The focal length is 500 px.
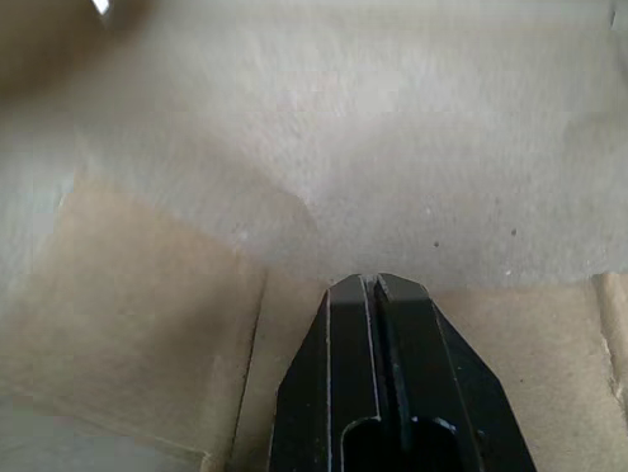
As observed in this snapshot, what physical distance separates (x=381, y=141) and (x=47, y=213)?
80 mm

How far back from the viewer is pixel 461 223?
0.118m

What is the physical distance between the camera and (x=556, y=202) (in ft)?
0.396

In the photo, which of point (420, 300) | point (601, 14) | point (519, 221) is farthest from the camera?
point (601, 14)

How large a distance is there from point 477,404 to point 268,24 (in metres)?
0.135

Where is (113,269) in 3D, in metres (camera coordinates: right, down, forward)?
(-0.039, 0.007, 0.097)

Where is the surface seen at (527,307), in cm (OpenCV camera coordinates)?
(4.5, 1.5, 10.6)

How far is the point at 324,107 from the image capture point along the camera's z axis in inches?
5.46

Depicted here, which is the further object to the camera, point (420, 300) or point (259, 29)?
point (259, 29)

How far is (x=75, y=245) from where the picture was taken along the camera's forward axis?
0.097m

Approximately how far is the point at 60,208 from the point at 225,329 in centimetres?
4.2

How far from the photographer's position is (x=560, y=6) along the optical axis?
0.163m

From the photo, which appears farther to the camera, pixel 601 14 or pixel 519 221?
pixel 601 14

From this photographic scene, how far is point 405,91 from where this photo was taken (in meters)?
0.143

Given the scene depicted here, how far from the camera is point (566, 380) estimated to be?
95mm

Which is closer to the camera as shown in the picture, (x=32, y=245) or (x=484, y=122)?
(x=32, y=245)

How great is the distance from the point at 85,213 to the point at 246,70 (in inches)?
2.73

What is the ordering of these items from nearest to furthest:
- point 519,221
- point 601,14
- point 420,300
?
point 420,300 < point 519,221 < point 601,14

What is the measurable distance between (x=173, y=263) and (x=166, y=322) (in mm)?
14

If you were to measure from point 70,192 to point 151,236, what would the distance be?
0.066 feet

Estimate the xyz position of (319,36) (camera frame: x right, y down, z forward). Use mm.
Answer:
(1, -62, 157)

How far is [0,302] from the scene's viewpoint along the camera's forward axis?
0.085 m

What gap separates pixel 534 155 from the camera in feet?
0.423
